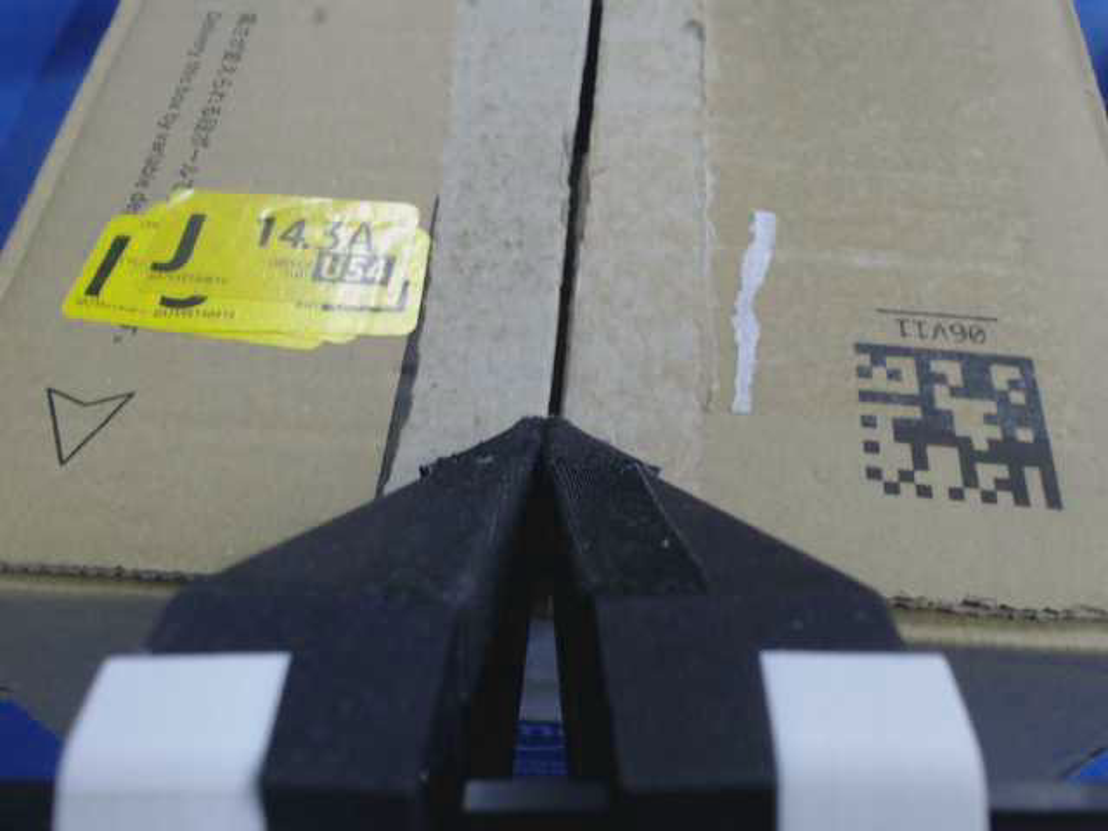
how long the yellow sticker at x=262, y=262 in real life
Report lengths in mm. 61 mm
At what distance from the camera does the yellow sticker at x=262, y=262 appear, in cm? 19.8 cm
